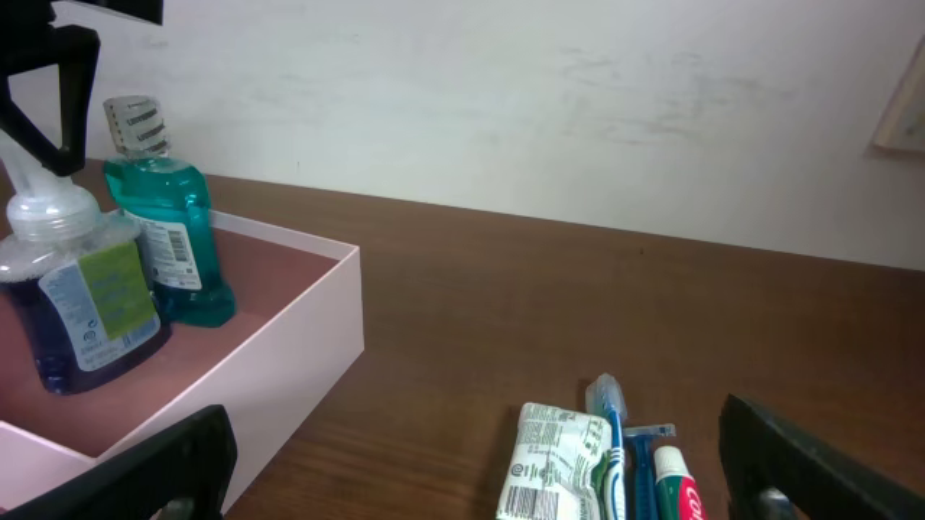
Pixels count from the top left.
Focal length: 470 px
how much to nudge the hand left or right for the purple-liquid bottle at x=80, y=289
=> 8.9in left.
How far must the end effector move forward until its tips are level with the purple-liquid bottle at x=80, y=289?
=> Approximately 6.7in.
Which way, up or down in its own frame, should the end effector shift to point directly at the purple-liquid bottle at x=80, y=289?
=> Down.
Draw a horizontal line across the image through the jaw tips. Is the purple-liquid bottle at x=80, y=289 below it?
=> No.
